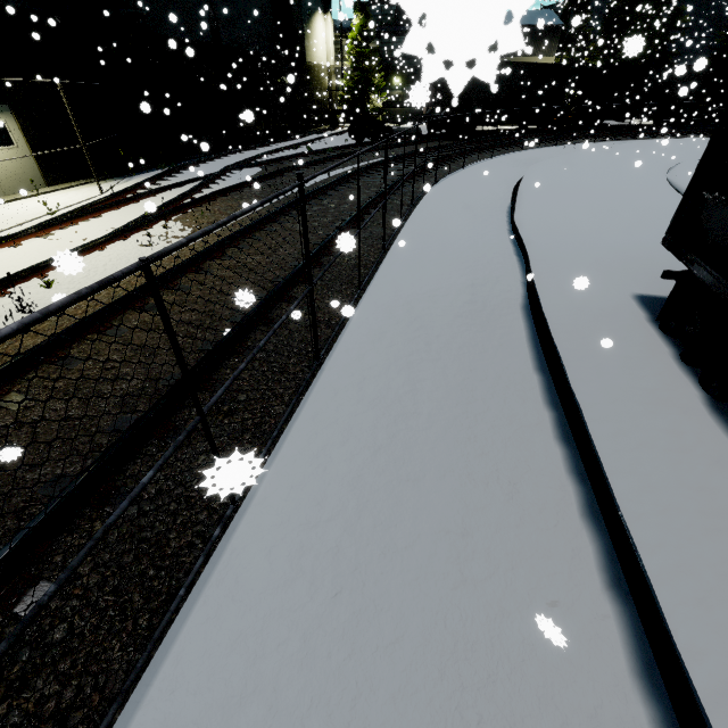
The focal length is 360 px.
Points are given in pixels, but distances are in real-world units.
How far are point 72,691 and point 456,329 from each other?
17.4 feet

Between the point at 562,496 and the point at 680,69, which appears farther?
the point at 680,69

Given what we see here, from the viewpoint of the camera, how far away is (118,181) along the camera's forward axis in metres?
13.8

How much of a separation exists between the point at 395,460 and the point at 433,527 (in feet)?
2.19

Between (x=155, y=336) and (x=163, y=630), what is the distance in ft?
12.2

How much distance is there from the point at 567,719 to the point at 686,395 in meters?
3.33

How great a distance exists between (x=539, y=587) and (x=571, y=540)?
55 centimetres

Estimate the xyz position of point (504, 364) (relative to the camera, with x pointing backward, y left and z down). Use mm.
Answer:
(-5184, -2001, 8)

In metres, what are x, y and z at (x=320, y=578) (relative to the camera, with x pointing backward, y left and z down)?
(-2.58, 0.31, 1.52)

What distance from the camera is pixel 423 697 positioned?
2.22m

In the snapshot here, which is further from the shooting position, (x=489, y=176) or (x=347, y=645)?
(x=489, y=176)

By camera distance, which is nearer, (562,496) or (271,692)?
(271,692)

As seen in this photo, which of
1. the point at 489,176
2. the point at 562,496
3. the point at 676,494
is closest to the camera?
the point at 676,494

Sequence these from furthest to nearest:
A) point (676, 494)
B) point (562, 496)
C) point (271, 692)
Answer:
1. point (562, 496)
2. point (676, 494)
3. point (271, 692)

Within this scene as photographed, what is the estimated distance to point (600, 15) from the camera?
168 feet

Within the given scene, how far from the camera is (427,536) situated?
2.99 m

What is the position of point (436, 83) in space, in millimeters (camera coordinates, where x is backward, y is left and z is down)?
(-24969, -4955, -19234)

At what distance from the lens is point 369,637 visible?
234 cm

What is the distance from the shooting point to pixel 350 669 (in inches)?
86.4

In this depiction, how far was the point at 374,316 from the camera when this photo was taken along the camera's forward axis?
5633 millimetres

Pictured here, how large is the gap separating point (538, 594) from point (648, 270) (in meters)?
6.53

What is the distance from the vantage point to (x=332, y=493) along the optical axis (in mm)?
3119

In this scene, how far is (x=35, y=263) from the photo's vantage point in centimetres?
703
